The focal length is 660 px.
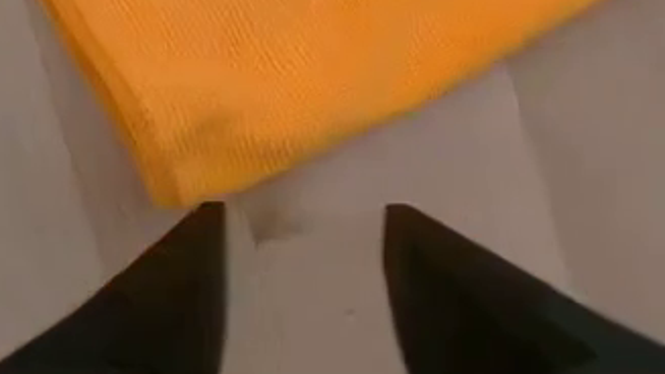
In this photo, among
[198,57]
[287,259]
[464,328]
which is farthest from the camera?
[287,259]

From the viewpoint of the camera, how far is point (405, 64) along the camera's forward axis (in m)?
0.203

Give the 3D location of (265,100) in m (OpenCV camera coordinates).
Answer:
(-0.019, -0.025, 0.190)

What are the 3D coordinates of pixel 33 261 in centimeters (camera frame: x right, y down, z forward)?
(-9.1, 2.3, 19.8)

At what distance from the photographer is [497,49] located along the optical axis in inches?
8.32

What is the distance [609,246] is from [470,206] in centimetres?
4.8

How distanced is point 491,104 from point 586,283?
6.6cm

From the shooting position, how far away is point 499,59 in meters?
0.218

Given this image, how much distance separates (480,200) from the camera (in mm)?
221

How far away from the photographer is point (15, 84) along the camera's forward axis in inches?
7.60

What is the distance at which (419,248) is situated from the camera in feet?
0.303

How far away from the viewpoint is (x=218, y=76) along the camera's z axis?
0.187 meters

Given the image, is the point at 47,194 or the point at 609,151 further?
the point at 609,151

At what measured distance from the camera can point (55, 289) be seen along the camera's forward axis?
19.9 centimetres

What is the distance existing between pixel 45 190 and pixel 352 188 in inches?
3.74

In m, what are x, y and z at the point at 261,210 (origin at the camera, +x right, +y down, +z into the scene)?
(-0.022, 0.007, 0.209)

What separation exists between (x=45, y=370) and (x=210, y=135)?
132 millimetres

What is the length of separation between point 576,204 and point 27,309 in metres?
0.177

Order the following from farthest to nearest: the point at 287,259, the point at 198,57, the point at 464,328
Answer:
the point at 287,259 → the point at 198,57 → the point at 464,328

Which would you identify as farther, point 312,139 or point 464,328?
point 312,139

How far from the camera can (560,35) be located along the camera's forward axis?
0.730 ft

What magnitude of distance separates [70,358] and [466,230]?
17.4 centimetres

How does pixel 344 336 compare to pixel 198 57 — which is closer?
pixel 198 57
